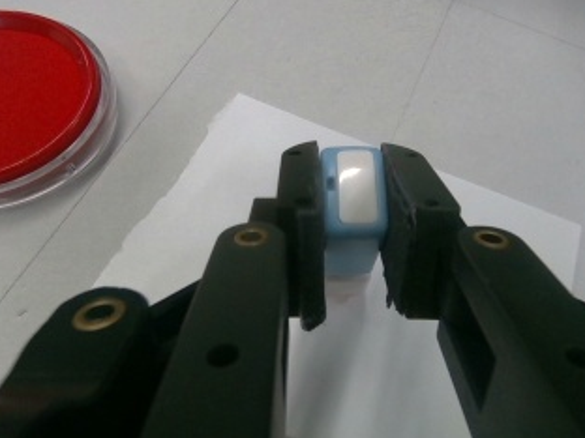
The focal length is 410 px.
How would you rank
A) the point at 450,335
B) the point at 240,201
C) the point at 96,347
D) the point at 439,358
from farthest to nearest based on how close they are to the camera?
the point at 240,201 → the point at 439,358 → the point at 450,335 → the point at 96,347

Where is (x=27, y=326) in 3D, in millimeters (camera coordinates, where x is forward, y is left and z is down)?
(129, 80, 33)

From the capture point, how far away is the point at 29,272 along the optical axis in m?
0.135

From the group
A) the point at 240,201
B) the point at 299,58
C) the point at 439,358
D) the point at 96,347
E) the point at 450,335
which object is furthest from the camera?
the point at 299,58

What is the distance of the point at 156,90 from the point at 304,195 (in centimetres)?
10.6

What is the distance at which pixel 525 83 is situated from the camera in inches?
6.94

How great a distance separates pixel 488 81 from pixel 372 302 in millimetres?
116

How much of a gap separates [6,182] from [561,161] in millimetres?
204

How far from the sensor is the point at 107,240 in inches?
5.53

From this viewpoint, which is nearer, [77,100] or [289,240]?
[289,240]

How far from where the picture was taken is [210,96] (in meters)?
0.166

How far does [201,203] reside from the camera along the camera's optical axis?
14.7 cm

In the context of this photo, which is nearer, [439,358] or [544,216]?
[439,358]

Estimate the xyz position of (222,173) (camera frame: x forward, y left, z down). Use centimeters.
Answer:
(15.2, 2.6, -1.7)

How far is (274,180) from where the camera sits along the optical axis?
15.2cm

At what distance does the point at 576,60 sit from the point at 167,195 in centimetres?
19.6

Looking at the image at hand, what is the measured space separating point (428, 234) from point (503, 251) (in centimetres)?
1.5

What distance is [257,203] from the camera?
0.313 feet

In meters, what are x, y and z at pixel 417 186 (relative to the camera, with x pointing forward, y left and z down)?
(0.090, -0.028, -0.007)

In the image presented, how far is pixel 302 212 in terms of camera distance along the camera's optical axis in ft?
0.279

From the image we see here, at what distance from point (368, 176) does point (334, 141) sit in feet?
0.200

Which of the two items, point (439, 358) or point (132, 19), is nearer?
point (439, 358)

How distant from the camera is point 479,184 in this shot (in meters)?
0.154
